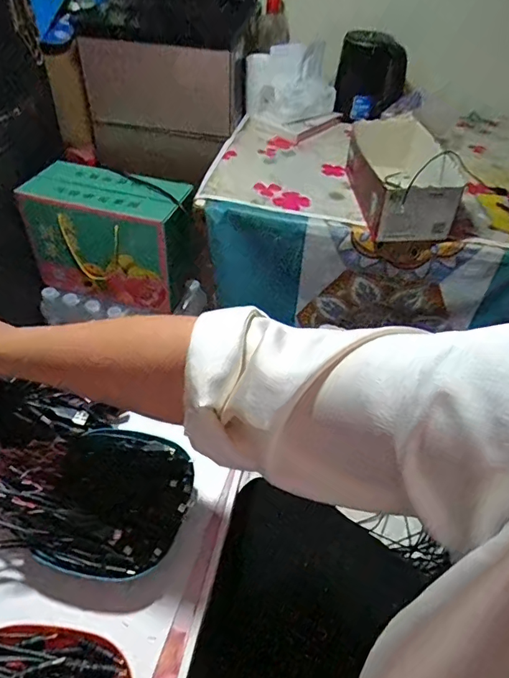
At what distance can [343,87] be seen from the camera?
105.5cm

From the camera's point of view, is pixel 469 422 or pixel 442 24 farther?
pixel 442 24

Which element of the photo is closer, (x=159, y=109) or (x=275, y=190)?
(x=275, y=190)

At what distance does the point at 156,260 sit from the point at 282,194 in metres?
0.29

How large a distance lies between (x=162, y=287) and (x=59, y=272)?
0.24 meters

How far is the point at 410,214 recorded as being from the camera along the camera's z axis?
0.75 m

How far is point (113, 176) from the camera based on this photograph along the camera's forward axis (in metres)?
1.00

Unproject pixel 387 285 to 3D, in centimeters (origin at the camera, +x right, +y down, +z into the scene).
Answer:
(23.9, -9.5, 86.4)

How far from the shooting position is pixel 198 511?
0.46m

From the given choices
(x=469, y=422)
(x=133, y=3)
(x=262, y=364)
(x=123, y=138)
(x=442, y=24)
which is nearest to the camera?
(x=469, y=422)

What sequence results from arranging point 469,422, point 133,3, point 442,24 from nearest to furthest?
1. point 469,422
2. point 442,24
3. point 133,3

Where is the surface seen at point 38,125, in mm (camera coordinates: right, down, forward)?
(-464, -457, 1034)

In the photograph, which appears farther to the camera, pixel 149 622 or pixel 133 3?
pixel 133 3

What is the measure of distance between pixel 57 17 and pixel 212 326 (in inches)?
40.53

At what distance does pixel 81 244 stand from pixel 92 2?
1.856 feet

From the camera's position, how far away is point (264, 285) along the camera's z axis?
924 millimetres

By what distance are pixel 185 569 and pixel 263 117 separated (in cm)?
92.0

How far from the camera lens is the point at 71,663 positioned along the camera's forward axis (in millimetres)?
340

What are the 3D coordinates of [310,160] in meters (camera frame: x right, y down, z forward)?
(0.113, -0.360, 0.969)

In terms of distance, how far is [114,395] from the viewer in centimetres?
37.3

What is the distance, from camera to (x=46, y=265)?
1.07 m

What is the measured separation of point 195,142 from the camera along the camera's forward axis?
1.04 metres
